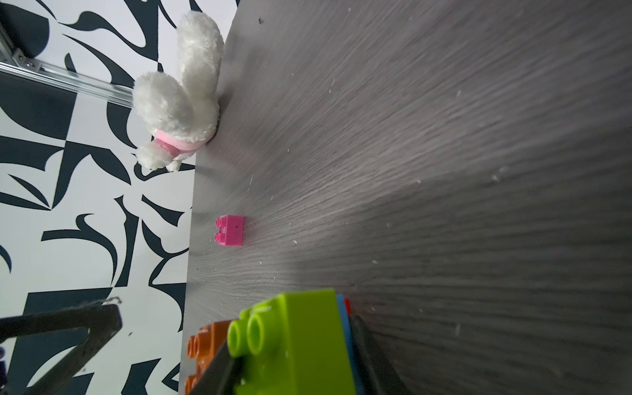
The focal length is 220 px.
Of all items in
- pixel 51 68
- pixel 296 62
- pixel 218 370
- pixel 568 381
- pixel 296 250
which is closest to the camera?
pixel 568 381

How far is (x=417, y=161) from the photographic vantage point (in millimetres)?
89

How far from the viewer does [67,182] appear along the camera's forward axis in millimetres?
525

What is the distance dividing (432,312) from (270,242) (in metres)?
0.137

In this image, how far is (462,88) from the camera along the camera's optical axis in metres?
0.078

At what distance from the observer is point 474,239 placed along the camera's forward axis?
0.230ft

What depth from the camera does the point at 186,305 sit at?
52.7 centimetres

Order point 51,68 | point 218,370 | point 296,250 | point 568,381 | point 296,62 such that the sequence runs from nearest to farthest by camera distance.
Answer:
point 568,381 → point 218,370 → point 296,250 → point 296,62 → point 51,68

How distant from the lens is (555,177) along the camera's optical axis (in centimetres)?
5.7

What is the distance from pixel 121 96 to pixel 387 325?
2.708ft

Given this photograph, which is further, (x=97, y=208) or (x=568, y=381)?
(x=97, y=208)

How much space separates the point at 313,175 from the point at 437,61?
0.279 feet

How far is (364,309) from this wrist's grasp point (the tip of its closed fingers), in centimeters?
2.7

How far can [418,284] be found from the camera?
83 millimetres

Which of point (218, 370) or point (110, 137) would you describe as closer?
point (218, 370)

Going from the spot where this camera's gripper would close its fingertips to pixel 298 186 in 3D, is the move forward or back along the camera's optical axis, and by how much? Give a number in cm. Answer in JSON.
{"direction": "forward", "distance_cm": 6.7}

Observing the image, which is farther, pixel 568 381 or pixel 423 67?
pixel 423 67

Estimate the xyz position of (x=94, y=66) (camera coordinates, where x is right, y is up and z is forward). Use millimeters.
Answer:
(-531, 308, 551)

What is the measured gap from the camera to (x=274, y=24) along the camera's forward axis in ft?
0.788

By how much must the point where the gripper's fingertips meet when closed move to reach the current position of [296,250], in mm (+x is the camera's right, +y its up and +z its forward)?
(-9, 17, 60)

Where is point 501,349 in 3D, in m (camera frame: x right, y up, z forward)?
(0.055, -0.040, 0.062)

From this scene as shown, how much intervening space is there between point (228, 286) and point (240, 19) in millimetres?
400

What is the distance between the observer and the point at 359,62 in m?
0.123

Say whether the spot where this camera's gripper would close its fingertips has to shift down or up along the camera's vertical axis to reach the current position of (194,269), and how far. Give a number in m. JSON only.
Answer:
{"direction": "down", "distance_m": 0.098}

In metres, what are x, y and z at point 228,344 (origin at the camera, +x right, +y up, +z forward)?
(-0.028, -0.048, 0.079)

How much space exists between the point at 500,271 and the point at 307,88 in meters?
0.153

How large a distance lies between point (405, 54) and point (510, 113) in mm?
52
